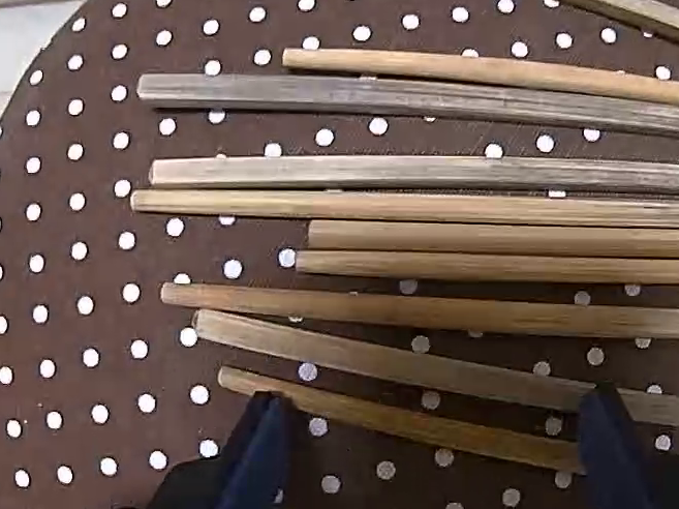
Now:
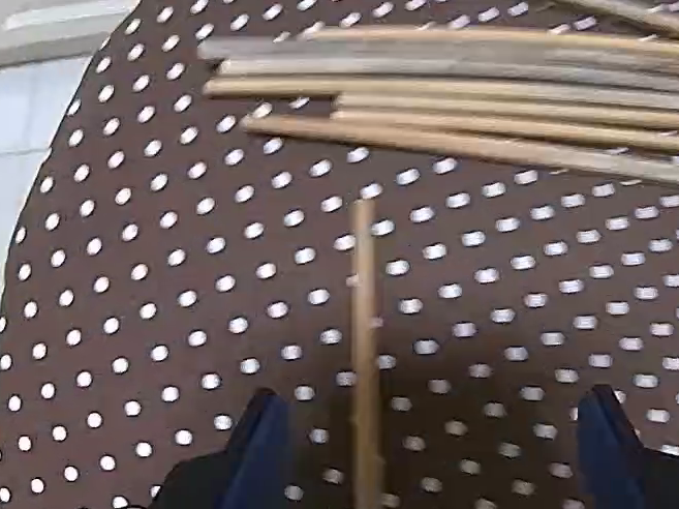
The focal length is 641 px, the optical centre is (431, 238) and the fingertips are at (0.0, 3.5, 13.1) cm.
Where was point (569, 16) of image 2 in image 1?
[676, 53]
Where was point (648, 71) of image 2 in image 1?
out of view
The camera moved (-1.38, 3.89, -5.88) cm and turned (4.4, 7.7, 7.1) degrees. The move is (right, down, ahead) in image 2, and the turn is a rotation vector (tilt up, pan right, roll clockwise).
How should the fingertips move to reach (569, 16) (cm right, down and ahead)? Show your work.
In image 1: (676, 53)
Lens distortion: large, but it has little effect on this depth
With the camera's turn undone = (676, 53) rotated by (-4.4, -7.7, -7.1) degrees = (558, 89)
Disparity in y = 89 - 16 = 73 px
Pixels from centre = 89 - 238 = -149 px
Depth = (focal length × move down - pixels from centre × move ahead) / disparity = (641 × 3.89 - (-149) × (-5.88)) / 73 = (2493.49 - 876.12) / 73 = 1617.37 / 73 = 22.2 cm
Right of the camera ≈ 5.1 cm
Down from the camera ≈ -8.1 cm
Offset = (right, down, depth) - fingertips = (5.1, -8.1, 22.2) - (0.0, 3.5, 13.1) = (5.1, -11.6, 9.1) cm
Between the fingers? no
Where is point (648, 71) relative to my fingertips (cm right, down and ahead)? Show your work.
In image 1: out of view, so can't triangulate
Estimated depth ≈ 21.4 cm
Right of the camera ≈ 7.7 cm
Down from the camera ≈ -5.9 cm
Offset = (right, down, depth) - fingertips = (7.7, -5.9, 21.4) - (0.0, 3.5, 13.1) = (7.7, -9.4, 8.3) cm
Between the fingers? no
